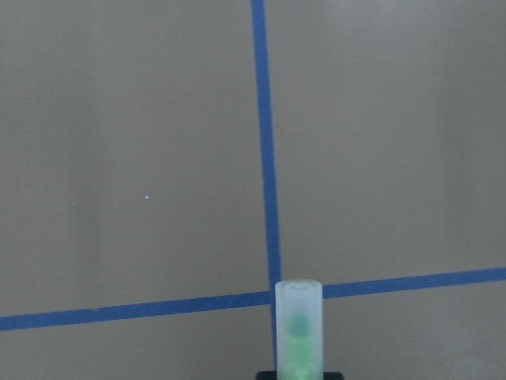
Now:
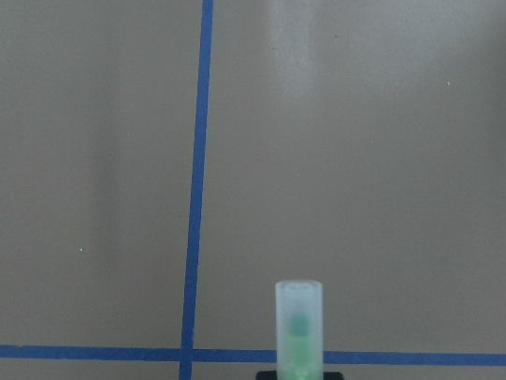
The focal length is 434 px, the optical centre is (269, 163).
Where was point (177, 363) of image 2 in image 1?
[268, 306]
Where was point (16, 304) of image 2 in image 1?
[83, 265]
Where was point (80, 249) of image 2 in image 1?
[145, 197]
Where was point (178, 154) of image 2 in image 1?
[237, 80]
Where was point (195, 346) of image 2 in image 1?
hidden
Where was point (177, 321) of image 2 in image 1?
[261, 262]
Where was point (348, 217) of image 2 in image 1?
[433, 130]
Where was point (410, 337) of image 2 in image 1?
out of view
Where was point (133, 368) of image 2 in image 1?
[221, 317]
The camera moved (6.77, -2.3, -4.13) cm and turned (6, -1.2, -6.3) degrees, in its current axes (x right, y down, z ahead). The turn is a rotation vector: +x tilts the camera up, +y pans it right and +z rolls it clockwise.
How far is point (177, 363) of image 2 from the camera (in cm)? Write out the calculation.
In image 1: (268, 306)
Lens distortion: small
Without the rotation = (268, 306) rotated by (-6, 1.2, 6.3) degrees = (258, 358)
Shift in x = 258 − 177 = 81 px
Pixels from centre = 258 − 269 = -11 px
Depth = (focal length × move right − pixels from centre × move ahead) ÷ shift = (434 × 6.77 − (-11) × (-4.13)) ÷ 81 = (2938.18 − 45.43) ÷ 81 = 2892.75 ÷ 81 = 35.7 cm
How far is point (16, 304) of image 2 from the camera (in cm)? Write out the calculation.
In image 1: (83, 265)
Lens distortion: small
Without the rotation = (83, 265) rotated by (-6, 1.2, 6.3) degrees = (76, 292)
Shift in x = 76 − 16 = 60 px
Pixels from centre = 76 − 269 = -193 px
Depth = (focal length × move right − pixels from centre × move ahead) ÷ shift = (434 × 6.77 − (-193) × (-4.13)) ÷ 60 = (2938.18 − 797.09) ÷ 60 = 2141.09 ÷ 60 = 35.7 cm
